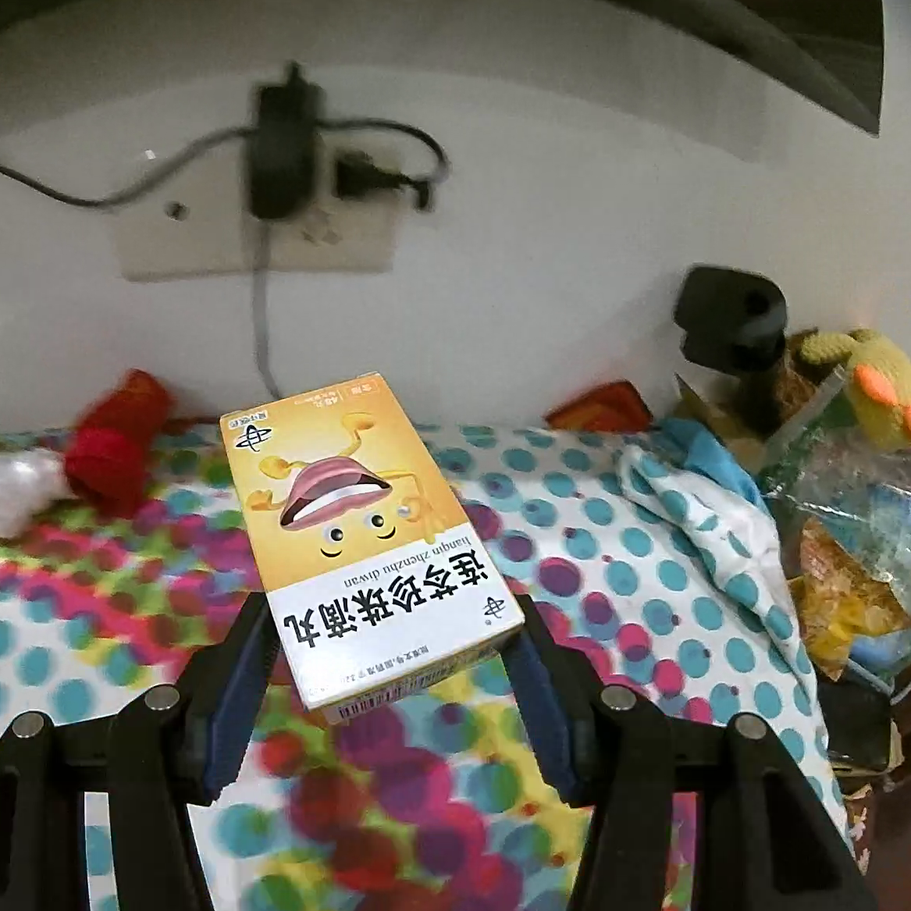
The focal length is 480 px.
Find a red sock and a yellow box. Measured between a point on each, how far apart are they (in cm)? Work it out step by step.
Red sock: pixel (111, 452), depth ≈ 24.4 cm
Yellow box: pixel (353, 530), depth ≈ 10.7 cm
Gap across the image ≈ 15.4 cm
Depth gap = 24.4 - 10.7 = 13.7 cm
Total distance = √(gap across the image² + depth gap²) = √(15.4² + 13.7²) = 20.6 cm
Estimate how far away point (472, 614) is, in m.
0.096
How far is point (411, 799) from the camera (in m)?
0.168
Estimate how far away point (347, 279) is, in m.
0.279
